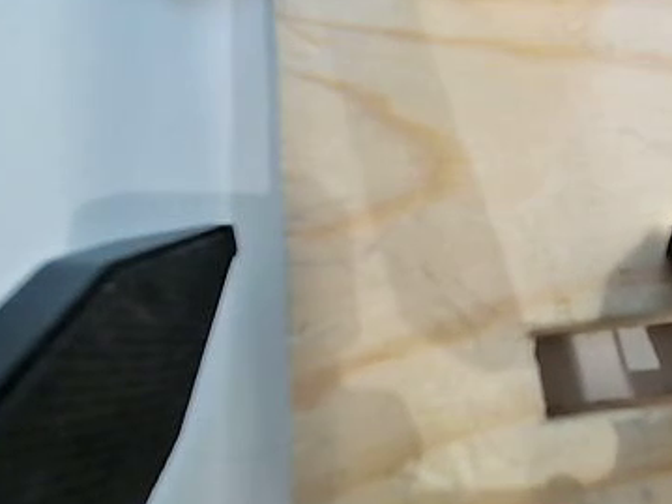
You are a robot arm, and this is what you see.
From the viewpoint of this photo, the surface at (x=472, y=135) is 4.0 inches away.
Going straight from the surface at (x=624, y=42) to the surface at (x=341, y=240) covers 2.9 inches.
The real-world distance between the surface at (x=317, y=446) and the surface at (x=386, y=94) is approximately 2.5 inches.
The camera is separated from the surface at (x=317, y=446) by 3.2 inches.
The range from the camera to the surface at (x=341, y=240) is 3.8 inches.
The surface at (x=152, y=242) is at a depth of 3.4 inches.
